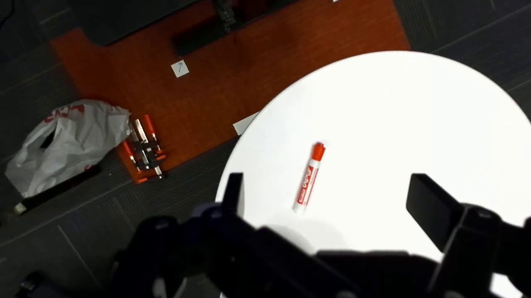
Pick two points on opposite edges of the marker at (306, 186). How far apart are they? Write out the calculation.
Real size ~ 12.5 cm
Endpoints: (297, 213), (321, 143)
Apparent size = sqrt((321 - 297)**2 + (213 - 143)**2) = 74 px
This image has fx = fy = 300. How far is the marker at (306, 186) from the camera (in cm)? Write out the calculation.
Depth = focal length * real size / apparent size = 300 * 12.5 / 74 = 50.7 cm
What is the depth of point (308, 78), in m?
0.467
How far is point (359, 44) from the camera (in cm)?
116.3
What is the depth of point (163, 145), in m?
1.161
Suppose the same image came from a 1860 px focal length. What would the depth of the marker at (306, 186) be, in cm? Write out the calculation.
Depth = focal length * real size / apparent size = 1860 * 12.5 / 74 = 314.2 cm
